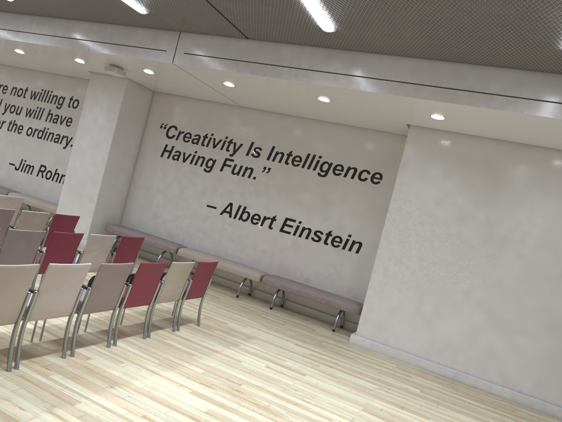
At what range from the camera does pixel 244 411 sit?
13.8ft

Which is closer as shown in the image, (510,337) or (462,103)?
(462,103)

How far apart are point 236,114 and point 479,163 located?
15.7 ft

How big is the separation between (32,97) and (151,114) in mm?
3703

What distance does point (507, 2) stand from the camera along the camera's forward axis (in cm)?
424

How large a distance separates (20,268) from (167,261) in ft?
21.1

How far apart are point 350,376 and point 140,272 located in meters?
2.85

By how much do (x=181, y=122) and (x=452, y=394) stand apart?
724 cm

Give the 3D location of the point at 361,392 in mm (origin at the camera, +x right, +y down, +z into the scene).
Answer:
(908, 2024, 5462)

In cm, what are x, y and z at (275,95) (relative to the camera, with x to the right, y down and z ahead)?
(-9, -188, 790)

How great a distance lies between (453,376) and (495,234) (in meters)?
2.11

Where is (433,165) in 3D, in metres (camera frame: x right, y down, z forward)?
(2.31, -0.69, 7.38)

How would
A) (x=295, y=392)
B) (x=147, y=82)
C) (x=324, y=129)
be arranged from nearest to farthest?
(x=295, y=392) < (x=324, y=129) < (x=147, y=82)

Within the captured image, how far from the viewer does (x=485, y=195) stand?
23.2 feet

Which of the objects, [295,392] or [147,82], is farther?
[147,82]

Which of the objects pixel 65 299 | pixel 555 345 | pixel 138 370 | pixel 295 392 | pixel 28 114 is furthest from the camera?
pixel 28 114

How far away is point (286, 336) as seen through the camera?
6.97 meters

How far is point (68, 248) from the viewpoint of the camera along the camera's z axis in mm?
5662

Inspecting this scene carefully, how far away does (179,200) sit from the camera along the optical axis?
10099 mm

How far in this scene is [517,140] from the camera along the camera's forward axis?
22.3 feet

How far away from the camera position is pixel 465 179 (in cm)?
718

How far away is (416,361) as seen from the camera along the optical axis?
23.5 feet

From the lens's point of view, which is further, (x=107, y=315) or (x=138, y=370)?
(x=107, y=315)
